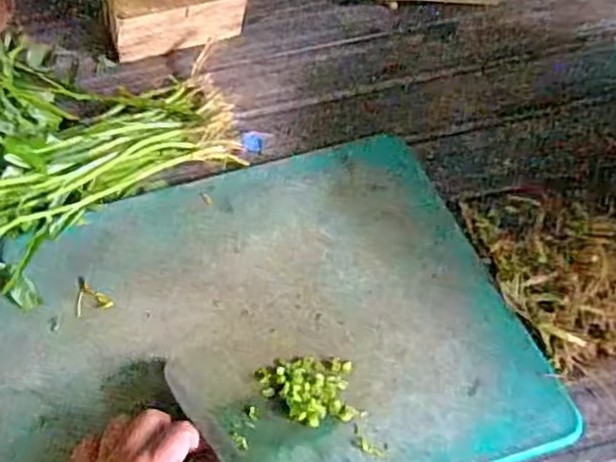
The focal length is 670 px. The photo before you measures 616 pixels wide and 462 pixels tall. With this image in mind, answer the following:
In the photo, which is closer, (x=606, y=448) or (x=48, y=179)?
(x=606, y=448)

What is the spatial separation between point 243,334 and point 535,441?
212 millimetres

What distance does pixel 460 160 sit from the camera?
0.648 m

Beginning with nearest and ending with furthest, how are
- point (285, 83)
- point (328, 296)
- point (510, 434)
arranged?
point (510, 434)
point (328, 296)
point (285, 83)

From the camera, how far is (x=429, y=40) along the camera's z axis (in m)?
0.745

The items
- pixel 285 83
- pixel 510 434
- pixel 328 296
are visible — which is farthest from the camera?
pixel 285 83

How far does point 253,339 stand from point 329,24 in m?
0.399

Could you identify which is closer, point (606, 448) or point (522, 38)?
point (606, 448)

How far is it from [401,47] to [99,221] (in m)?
0.376

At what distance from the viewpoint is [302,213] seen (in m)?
0.578

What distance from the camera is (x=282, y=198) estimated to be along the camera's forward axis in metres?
0.587

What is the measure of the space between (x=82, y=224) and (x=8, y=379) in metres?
0.145

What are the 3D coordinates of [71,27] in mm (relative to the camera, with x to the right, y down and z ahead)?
(-278, -238, 747)

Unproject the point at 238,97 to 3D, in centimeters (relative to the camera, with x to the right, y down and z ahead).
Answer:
(-7.4, -13.9, 68.6)

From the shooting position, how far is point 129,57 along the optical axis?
2.283ft

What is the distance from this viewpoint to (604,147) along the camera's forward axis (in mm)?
648

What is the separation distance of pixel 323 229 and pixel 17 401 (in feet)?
0.900

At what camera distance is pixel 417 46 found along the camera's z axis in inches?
29.13

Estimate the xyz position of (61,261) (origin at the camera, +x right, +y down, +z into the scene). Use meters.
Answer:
(-0.205, 0.025, 0.535)

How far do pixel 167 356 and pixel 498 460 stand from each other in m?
0.237

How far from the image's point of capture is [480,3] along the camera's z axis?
77.1 cm

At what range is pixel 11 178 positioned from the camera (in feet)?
1.761
